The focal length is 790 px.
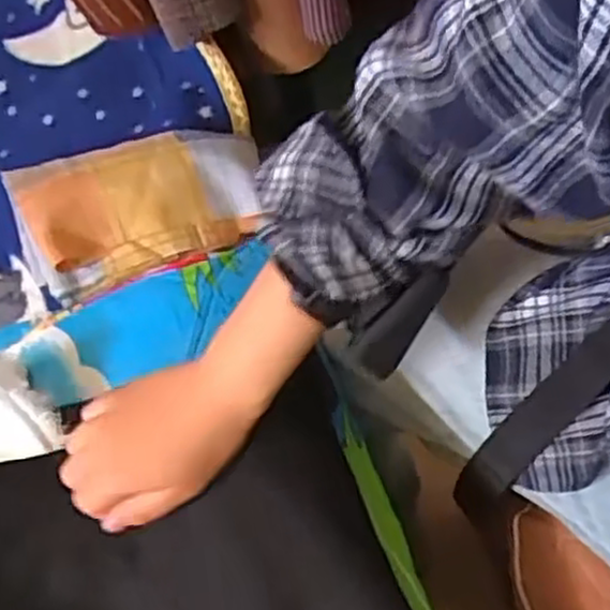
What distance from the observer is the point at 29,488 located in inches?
19.39

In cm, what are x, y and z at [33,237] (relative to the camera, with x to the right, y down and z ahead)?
(-19.4, -4.8, 60.0)

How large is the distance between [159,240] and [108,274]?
0.044 m

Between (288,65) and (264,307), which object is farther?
(288,65)

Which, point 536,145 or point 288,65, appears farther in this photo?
point 288,65

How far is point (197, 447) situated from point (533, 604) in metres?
0.265

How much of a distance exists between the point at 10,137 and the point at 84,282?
0.191 m

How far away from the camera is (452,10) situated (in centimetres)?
32.7

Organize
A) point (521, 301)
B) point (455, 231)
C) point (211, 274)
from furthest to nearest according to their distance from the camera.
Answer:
1. point (211, 274)
2. point (521, 301)
3. point (455, 231)

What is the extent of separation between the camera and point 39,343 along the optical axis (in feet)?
1.884

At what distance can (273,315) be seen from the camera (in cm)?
42.9

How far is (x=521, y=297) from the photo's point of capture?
0.486m

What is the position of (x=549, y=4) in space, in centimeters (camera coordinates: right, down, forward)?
(8.9, -10.9, 28.4)

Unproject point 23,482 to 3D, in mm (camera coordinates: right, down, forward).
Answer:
(-169, 108, 494)

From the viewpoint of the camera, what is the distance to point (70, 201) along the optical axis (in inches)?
23.57

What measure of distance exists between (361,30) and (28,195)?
1.698 feet

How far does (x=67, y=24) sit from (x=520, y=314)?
511 millimetres

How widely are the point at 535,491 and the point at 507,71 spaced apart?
0.925 feet

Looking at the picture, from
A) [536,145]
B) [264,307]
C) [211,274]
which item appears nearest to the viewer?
[536,145]

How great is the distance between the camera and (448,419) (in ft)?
1.743

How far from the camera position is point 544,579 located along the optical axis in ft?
1.696

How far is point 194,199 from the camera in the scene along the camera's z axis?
0.612m

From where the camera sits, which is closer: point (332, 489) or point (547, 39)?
point (547, 39)
